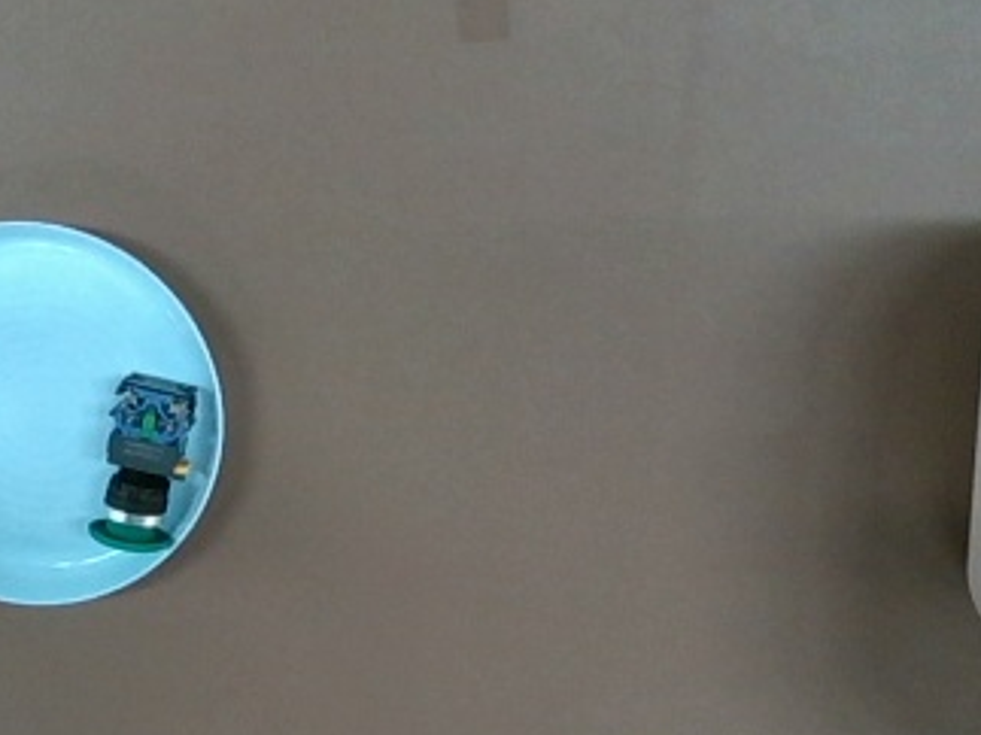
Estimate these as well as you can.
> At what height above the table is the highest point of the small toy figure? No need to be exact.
3 cm
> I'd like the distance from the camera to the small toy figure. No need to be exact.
54 cm
